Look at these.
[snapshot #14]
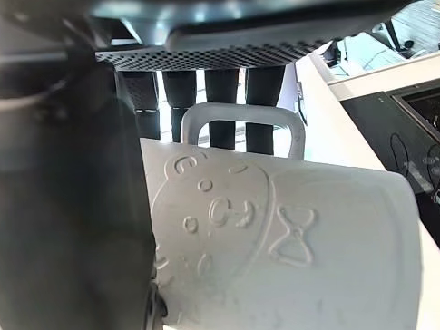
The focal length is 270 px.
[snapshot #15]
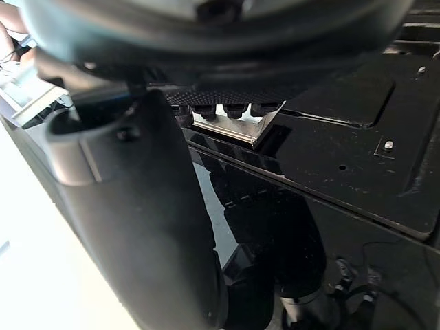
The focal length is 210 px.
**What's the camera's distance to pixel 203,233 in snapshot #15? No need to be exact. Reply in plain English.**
Close to 7 centimetres.

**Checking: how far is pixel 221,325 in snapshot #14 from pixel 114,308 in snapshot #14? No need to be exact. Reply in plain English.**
Estimated: 3 centimetres.

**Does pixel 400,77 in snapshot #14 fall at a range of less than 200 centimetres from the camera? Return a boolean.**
true

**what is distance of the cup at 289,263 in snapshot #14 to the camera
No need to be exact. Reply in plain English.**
The depth is 7 centimetres.

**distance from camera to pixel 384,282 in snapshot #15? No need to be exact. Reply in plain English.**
Its depth is about 10 centimetres.

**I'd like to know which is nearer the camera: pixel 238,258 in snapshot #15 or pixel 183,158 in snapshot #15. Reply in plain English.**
Pixel 183,158 in snapshot #15 is in front.

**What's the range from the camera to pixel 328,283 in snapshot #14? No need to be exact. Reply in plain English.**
I'd estimate 7 centimetres.

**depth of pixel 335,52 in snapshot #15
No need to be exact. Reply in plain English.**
I'd estimate 5 centimetres.

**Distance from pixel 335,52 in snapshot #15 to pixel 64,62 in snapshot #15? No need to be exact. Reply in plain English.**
roughly 6 centimetres

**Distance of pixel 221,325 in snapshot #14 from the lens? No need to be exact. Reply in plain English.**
About 7 centimetres.

